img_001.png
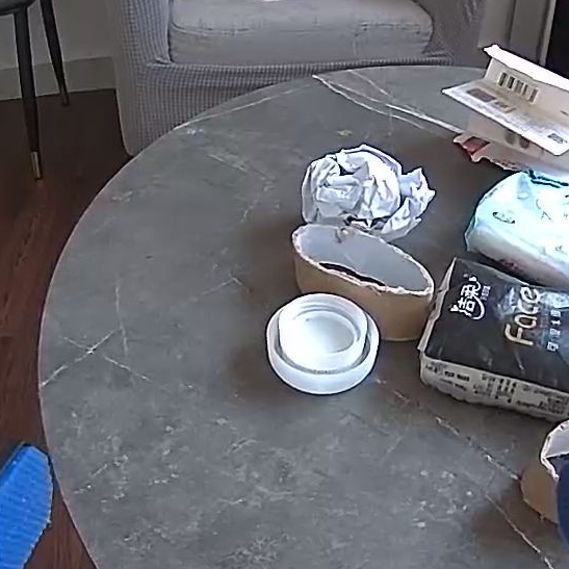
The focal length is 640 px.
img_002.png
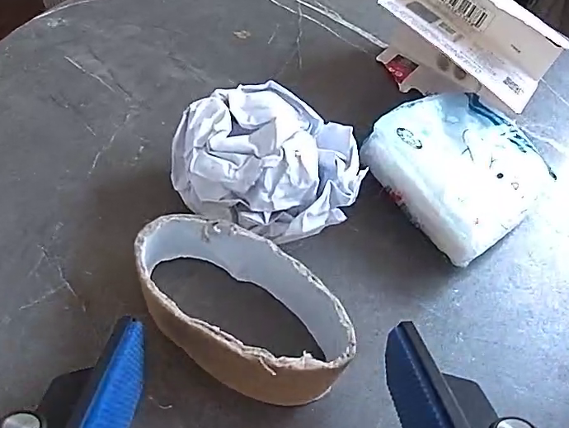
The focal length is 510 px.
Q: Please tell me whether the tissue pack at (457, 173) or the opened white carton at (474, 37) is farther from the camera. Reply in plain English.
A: Of the tissue pack at (457, 173) and the opened white carton at (474, 37), the camera is farther from the opened white carton.
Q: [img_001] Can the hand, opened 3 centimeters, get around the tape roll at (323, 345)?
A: no
